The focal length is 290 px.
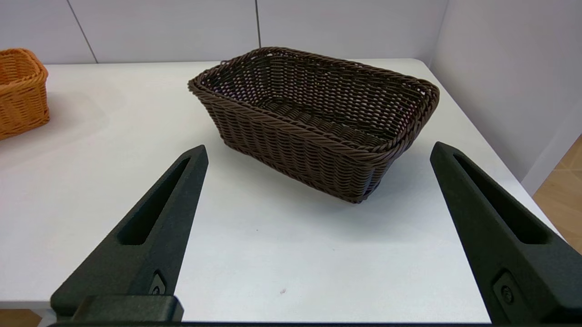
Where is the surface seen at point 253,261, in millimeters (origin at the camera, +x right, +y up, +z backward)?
(-38, -97, -295)

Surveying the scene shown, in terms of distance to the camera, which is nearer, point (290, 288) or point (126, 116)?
point (290, 288)

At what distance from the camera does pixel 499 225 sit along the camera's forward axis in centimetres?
8.0

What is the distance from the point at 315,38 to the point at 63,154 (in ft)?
1.761

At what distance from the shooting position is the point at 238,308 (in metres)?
0.260

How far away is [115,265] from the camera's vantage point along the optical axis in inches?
2.69

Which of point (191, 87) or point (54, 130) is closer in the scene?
point (191, 87)

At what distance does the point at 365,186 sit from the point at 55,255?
1.107 ft

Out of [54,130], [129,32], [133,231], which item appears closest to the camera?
[133,231]

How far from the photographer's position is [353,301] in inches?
10.27

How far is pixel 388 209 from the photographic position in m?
0.342

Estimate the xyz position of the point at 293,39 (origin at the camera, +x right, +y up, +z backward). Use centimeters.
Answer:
(0.5, 28.9, -67.1)

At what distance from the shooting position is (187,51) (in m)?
0.698

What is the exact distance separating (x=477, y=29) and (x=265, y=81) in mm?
386

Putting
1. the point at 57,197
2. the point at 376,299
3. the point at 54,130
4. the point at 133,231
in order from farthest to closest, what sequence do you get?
the point at 54,130, the point at 57,197, the point at 376,299, the point at 133,231

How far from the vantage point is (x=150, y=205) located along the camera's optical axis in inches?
3.52

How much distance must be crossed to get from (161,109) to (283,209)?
13.55 inches

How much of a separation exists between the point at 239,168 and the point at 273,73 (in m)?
0.193

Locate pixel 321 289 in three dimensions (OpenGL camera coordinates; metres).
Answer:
(0.027, -0.115, -0.271)

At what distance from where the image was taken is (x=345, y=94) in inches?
17.54

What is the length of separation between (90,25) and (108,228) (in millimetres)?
570

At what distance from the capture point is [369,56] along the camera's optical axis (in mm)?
696

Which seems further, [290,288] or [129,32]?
[129,32]
